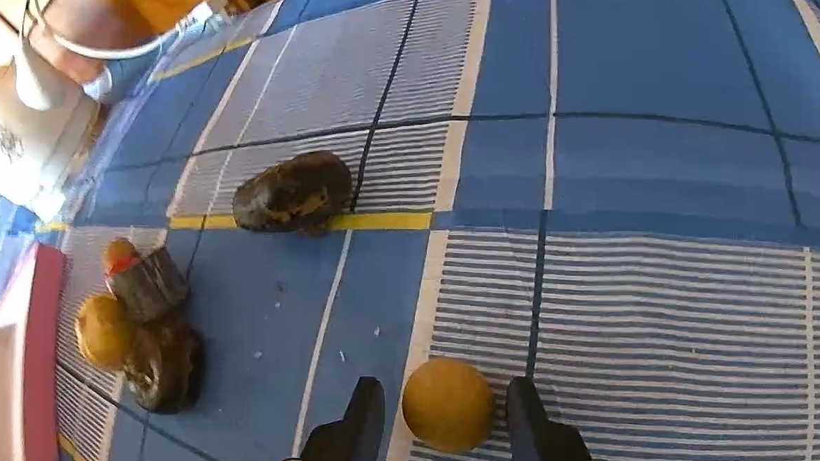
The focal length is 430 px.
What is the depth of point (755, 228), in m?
0.117
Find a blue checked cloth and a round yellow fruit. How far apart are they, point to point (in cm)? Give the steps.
Blue checked cloth: at (663, 102), depth ≈ 14.4 cm
Round yellow fruit: at (447, 405), depth ≈ 11.0 cm
Gap in the image plane ≈ 13.4 cm
Depth gap = 14.4 - 11.0 = 3.4 cm
Distance = √(gap in the image plane² + depth gap²) = √(13.4² + 3.4²) = 13.8 cm
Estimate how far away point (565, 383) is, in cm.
12.1
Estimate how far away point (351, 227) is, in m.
0.168
